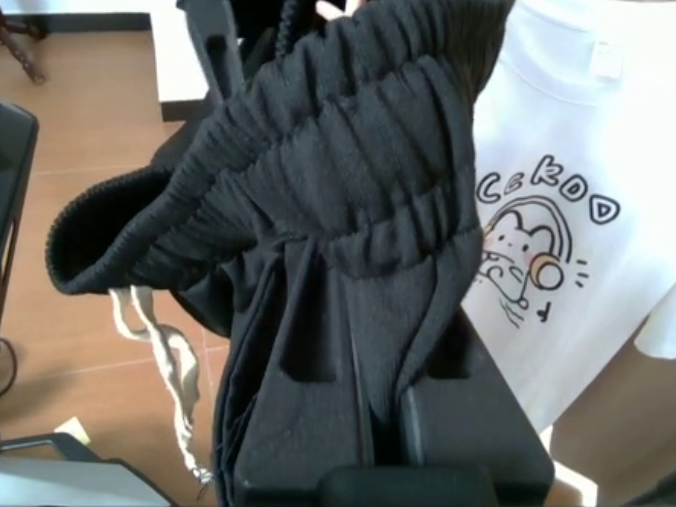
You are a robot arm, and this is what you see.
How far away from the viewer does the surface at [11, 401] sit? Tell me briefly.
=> Close to 1160 millimeters.
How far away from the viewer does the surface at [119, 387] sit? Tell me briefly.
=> Close to 1231 millimeters.
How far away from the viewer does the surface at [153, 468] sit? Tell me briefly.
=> Close to 1120 millimeters.
